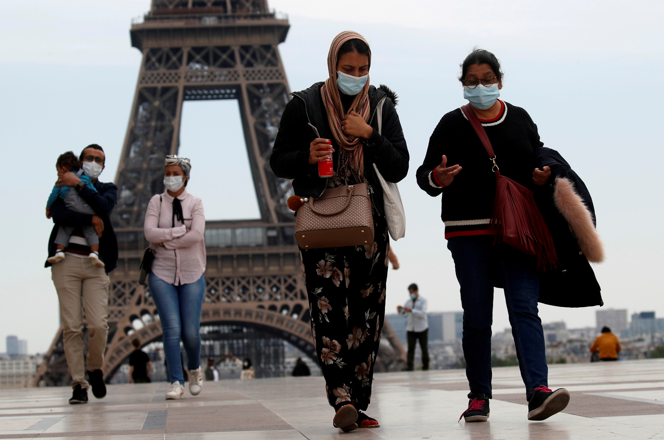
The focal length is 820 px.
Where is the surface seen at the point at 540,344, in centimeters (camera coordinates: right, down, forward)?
(109, 65, 425)

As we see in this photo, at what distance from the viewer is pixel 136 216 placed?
33.5 m

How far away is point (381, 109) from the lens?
4.37 m

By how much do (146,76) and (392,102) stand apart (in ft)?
105

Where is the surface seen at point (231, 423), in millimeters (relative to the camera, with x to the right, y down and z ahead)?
(-559, 1128, 4543)

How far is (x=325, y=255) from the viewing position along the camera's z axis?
13.9 ft

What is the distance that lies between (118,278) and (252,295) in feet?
17.3

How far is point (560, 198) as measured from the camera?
426 cm

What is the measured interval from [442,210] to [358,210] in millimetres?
757

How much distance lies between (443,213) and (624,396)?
179 centimetres

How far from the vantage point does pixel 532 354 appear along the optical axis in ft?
13.9

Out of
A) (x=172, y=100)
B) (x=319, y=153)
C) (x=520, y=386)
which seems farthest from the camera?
(x=172, y=100)

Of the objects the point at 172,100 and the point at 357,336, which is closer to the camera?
the point at 357,336

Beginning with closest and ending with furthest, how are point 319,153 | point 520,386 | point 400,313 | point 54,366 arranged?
point 319,153 < point 520,386 < point 400,313 < point 54,366

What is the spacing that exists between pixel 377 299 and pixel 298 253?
2721 cm

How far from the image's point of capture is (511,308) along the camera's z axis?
4.36 metres

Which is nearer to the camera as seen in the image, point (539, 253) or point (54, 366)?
point (539, 253)

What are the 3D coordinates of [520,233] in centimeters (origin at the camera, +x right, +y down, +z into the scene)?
(97, 7, 419)

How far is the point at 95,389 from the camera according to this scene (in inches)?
286

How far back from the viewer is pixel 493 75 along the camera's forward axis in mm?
4477

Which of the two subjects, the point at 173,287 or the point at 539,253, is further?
the point at 173,287

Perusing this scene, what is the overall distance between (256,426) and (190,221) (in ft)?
10.5

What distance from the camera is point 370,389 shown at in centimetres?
423
